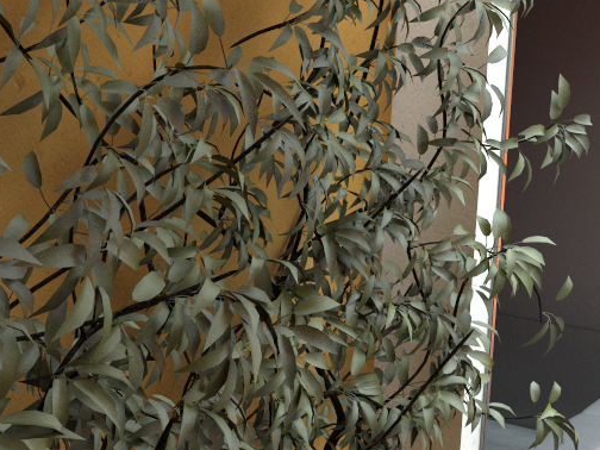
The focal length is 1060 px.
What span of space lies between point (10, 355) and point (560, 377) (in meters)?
5.06

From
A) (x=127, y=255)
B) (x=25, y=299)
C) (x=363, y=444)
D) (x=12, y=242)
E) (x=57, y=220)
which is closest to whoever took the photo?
(x=12, y=242)

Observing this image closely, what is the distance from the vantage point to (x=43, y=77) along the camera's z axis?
1435mm

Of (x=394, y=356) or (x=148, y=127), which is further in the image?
(x=394, y=356)

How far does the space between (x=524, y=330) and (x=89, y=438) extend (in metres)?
4.71

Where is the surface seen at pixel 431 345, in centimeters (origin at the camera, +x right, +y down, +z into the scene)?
(27, 25, 218)

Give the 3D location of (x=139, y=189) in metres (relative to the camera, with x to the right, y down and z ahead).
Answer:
(-0.17, -0.04, 1.16)

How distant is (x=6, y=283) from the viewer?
52.0 inches

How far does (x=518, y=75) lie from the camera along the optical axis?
5.75 m

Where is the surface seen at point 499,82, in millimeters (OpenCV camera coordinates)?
(483, -344, 2519)

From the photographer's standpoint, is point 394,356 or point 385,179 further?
point 394,356

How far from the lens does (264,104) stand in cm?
216

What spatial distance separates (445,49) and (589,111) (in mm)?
3709

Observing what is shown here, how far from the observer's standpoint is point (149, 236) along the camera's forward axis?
53.9 inches

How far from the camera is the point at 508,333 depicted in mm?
5902

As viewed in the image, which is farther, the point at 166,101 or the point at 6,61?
the point at 6,61

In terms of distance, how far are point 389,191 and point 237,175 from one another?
0.69 m

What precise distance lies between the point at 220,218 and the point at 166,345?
24 centimetres

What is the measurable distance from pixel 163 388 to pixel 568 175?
4046 mm

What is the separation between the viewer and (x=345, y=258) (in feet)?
6.46

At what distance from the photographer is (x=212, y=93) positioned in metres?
1.21

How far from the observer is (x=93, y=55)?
1744 millimetres

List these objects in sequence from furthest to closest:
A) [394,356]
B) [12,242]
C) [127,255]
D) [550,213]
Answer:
[550,213] > [394,356] > [127,255] > [12,242]
